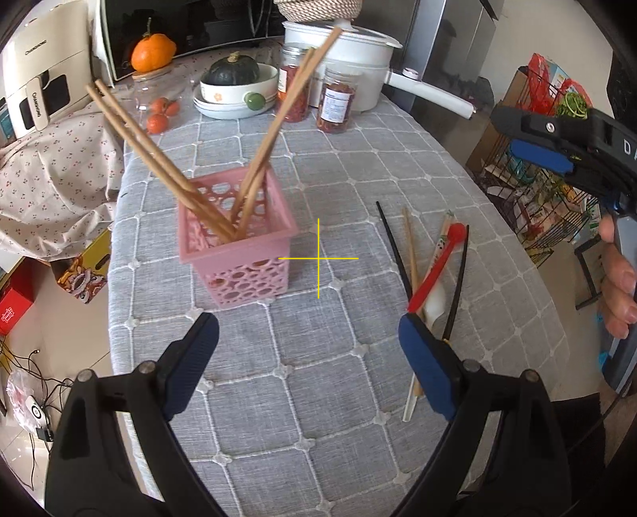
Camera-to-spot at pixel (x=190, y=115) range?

389 mm

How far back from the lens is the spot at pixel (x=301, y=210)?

289 mm

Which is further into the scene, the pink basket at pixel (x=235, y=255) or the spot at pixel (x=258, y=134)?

the spot at pixel (x=258, y=134)

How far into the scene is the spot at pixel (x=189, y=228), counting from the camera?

157 mm

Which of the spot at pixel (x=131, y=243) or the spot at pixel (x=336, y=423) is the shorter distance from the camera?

the spot at pixel (x=336, y=423)

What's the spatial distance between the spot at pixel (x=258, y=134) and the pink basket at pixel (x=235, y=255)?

295 mm

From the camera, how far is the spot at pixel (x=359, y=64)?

330 mm

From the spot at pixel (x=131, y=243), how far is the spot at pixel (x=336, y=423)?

289 mm

